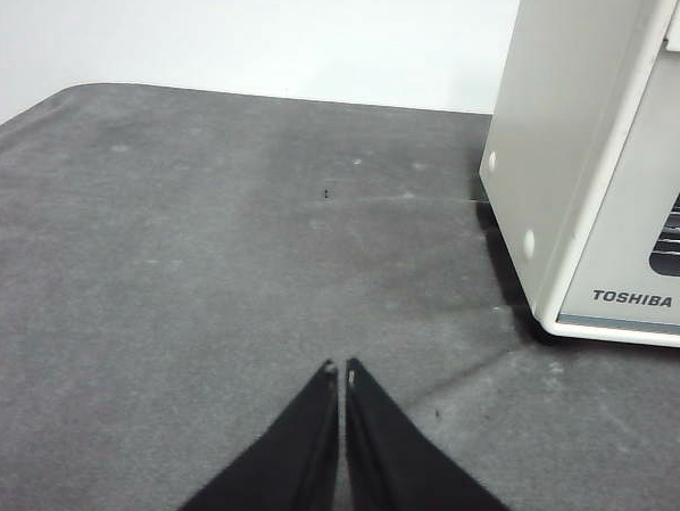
depth from camera for the spot at pixel column 251, row 439
(Unit: centimetres)
24.3 centimetres

Measured from the camera, is the spot at pixel column 589, row 116 farther than the spot at pixel column 90, row 121? True or false?
false

How far is the spot at pixel column 342, row 330 from where the picture was taken? (Unit: centimetres)
31.1 centimetres

I need to know if the spot at pixel column 1, row 112 is closer than 100 centimetres to the camera. True or false?
true

From the camera, how far is the spot at pixel column 351, row 462? (Unit: centimetres)
10.4 centimetres

